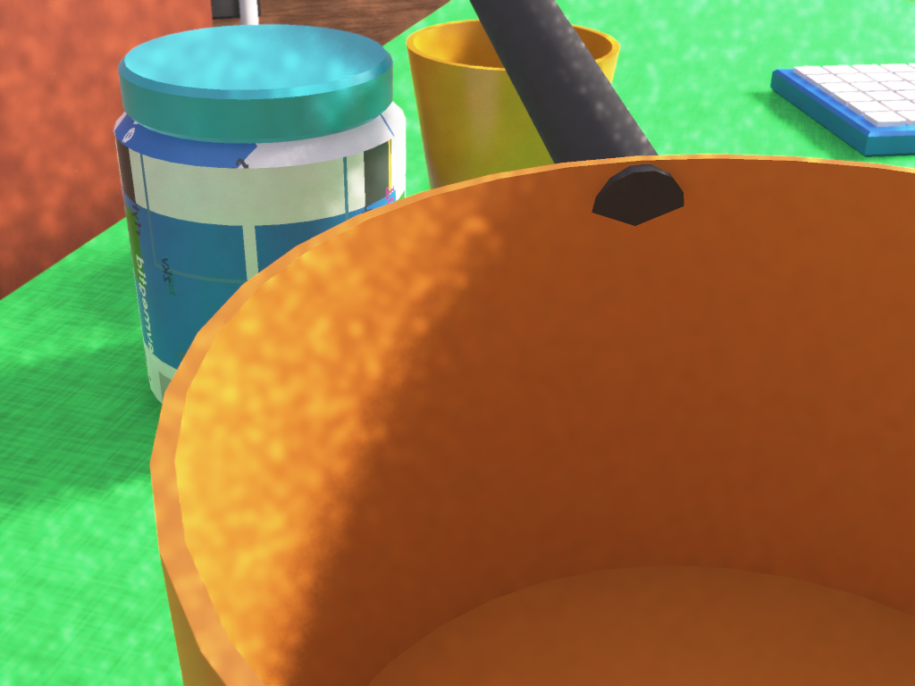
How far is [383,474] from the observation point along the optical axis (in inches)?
9.34

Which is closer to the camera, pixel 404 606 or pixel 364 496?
pixel 364 496

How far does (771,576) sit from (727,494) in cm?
2.7

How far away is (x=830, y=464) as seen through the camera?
0.272 m

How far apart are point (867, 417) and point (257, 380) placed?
0.151 meters

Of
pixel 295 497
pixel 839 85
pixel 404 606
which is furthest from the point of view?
pixel 839 85

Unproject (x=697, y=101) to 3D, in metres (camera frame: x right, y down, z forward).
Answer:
(0.147, -0.148, 0.681)

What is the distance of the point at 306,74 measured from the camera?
1.019 feet

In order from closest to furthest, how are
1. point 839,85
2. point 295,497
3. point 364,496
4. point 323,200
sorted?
point 295,497, point 364,496, point 323,200, point 839,85

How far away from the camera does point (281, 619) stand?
0.689 ft

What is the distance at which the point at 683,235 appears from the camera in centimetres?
25.0

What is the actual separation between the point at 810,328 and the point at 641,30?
632 mm

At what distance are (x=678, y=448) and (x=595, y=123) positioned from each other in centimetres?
8.3

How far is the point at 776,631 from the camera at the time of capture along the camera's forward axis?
0.892ft

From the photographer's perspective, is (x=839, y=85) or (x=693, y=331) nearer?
(x=693, y=331)

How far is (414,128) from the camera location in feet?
2.060

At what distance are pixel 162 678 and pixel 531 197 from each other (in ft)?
0.463

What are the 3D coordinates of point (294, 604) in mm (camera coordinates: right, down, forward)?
(-32, 51, 216)

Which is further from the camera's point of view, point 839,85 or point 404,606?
point 839,85

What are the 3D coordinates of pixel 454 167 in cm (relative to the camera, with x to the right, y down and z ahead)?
(-0.1, -7.1, 45.0)

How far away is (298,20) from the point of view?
2609 millimetres

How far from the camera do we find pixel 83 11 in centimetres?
95.5

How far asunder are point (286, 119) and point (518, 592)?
0.140 meters
